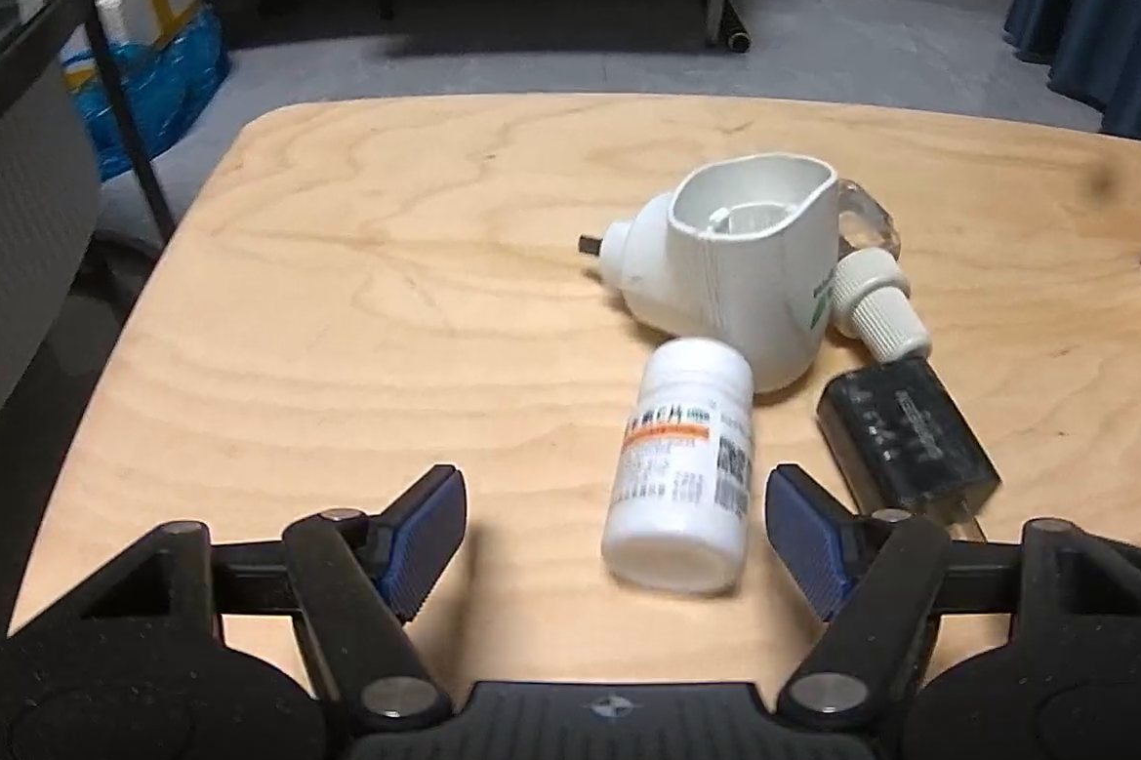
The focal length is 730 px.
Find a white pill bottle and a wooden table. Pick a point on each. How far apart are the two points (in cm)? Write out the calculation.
White pill bottle: at (685, 477), depth ≈ 15.5 cm
Wooden table: at (387, 292), depth ≈ 23.8 cm
Gap in the image plane ≈ 10.1 cm
Depth gap = 23.8 − 15.5 = 8.3 cm
Straight-line distance = √(gap in the image plane² + depth gap²) = √(10.1² + 8.3²) = 13.1 cm
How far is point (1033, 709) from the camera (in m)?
0.05
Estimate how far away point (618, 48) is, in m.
1.21
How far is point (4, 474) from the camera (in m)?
0.53
